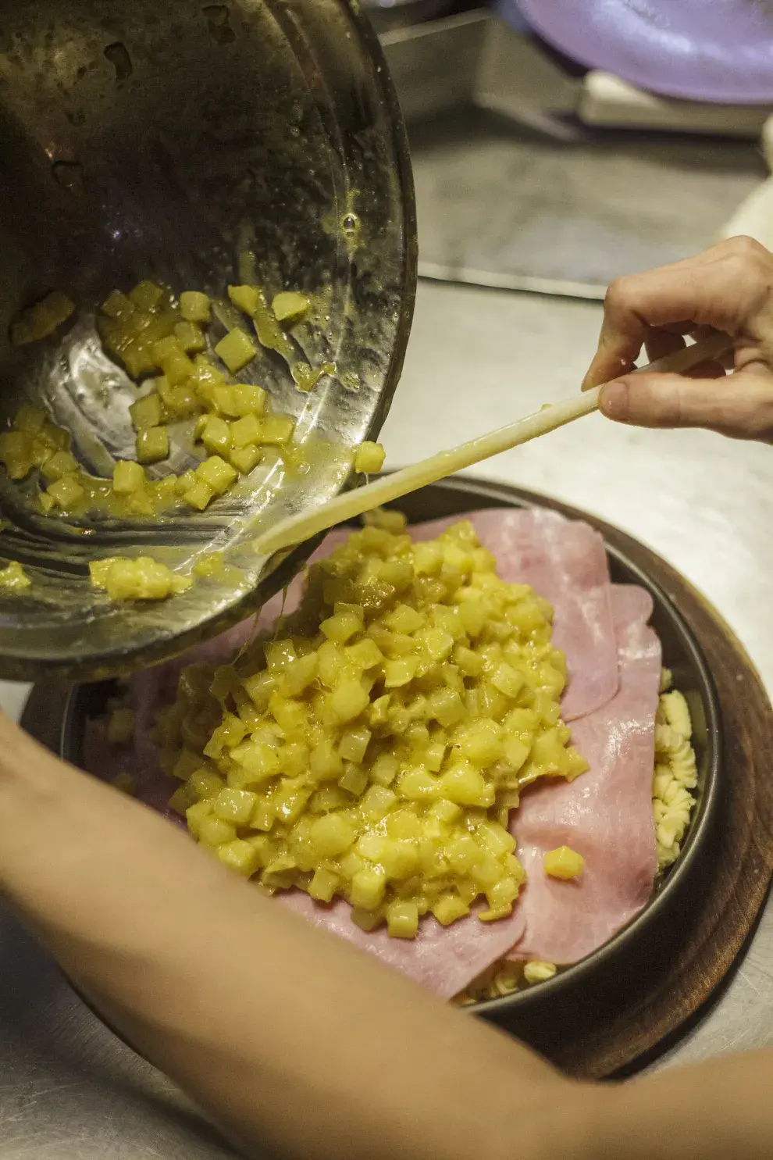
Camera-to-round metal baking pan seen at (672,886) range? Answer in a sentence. Relative to the camera, the round metal baking pan seen at (672,886) sits at a depth of 484 mm.
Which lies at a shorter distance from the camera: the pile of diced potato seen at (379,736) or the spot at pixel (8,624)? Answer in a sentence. Between the pile of diced potato seen at (379,736) and the spot at pixel (8,624), the lens is nearest to the spot at pixel (8,624).
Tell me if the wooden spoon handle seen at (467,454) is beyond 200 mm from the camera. yep
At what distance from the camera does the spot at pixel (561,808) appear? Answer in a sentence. The distance from the camera to the spot at pixel (561,808) is 534 mm.
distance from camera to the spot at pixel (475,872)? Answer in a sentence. The spot at pixel (475,872) has a depth from the camera of 500 mm.
